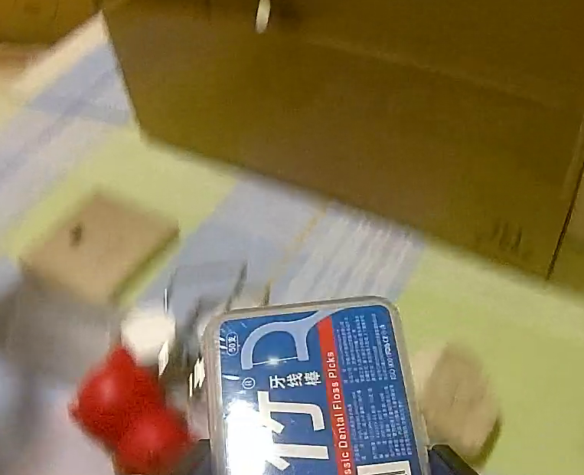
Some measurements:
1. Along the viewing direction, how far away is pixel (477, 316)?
About 31.2 cm
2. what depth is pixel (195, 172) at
About 43.2 cm
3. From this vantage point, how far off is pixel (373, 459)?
About 11.7 cm
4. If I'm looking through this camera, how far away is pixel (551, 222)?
About 28.4 cm
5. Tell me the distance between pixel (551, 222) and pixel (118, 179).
About 31.9 cm
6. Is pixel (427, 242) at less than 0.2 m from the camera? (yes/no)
No
